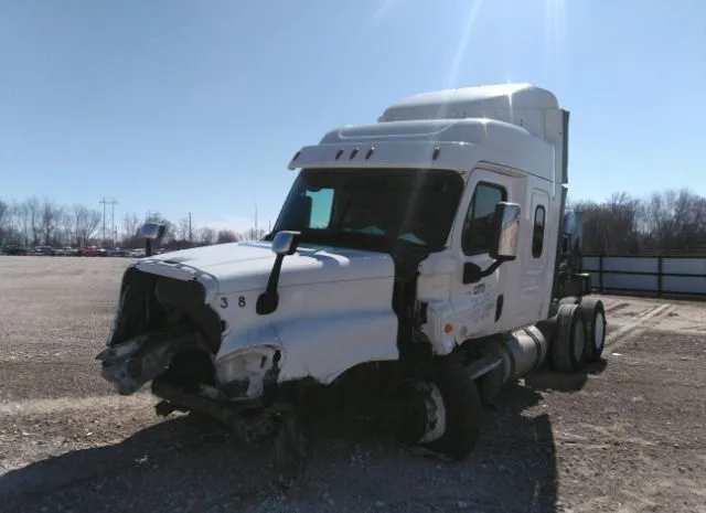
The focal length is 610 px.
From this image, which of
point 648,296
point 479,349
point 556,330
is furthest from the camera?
point 648,296

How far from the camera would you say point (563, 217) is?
314 inches

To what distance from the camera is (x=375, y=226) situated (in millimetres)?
5496

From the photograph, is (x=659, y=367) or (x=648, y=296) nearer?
(x=659, y=367)

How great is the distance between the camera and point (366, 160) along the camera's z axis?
5.75 meters

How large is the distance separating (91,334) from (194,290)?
803cm

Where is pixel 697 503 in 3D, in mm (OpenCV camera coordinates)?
(2612, 1872, 4652)

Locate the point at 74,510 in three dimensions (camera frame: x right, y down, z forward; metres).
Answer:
(-1.93, 1.76, 4.27)

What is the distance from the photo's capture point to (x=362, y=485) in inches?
188

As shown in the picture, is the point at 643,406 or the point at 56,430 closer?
the point at 56,430

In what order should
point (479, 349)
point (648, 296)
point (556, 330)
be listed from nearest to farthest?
point (479, 349) < point (556, 330) < point (648, 296)

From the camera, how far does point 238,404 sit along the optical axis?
13.6 ft

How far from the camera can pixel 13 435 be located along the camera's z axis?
569cm

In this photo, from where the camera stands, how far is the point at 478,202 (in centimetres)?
575

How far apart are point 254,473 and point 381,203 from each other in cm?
254

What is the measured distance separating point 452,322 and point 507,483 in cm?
138

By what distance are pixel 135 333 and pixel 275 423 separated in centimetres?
156

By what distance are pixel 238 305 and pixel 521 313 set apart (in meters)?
3.84

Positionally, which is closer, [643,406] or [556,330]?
[643,406]

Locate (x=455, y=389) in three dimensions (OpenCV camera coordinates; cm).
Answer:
(86, 113, 518)

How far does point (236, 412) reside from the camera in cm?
427

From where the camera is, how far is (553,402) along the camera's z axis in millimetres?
7449

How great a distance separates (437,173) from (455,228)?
55cm
